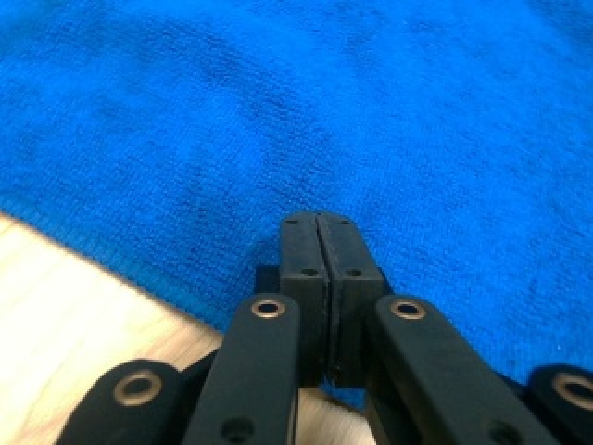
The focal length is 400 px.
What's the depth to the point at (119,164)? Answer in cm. approximately 10.5 cm
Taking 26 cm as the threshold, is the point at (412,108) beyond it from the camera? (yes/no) no
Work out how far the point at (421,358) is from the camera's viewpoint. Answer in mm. approximately 58 mm
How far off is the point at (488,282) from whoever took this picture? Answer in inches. approximately 4.6 in
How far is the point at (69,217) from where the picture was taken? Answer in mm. approximately 95 mm
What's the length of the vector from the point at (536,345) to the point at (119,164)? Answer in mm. approximately 119 mm
